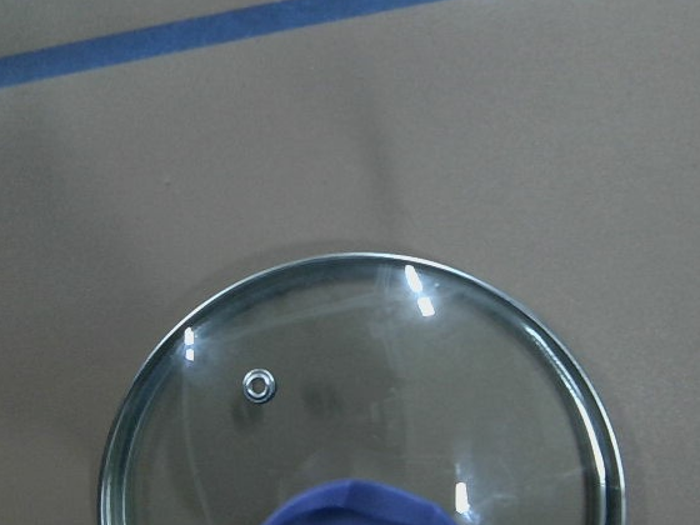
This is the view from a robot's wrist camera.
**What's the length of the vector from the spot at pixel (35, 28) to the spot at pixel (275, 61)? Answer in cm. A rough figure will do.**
Estimated: 8 centimetres.

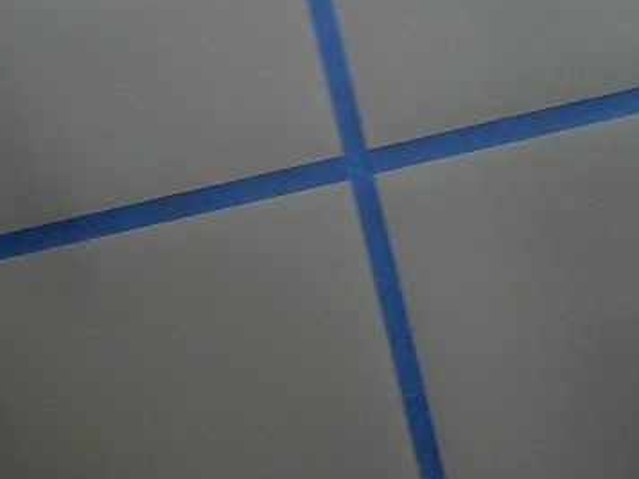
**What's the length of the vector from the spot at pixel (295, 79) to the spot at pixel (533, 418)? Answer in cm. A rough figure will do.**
Estimated: 16 centimetres.

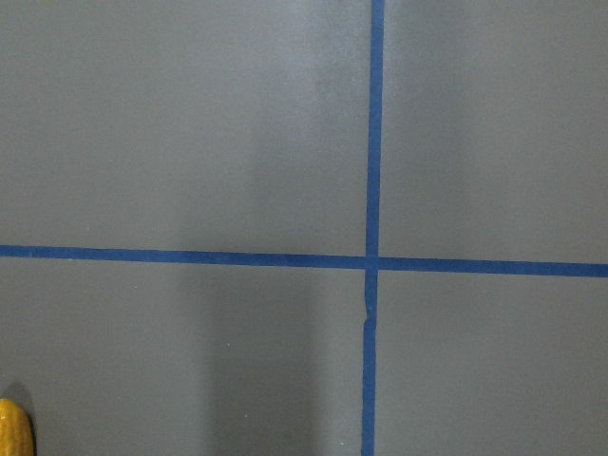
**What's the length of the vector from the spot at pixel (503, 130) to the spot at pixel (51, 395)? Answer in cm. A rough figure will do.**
Estimated: 43 centimetres.

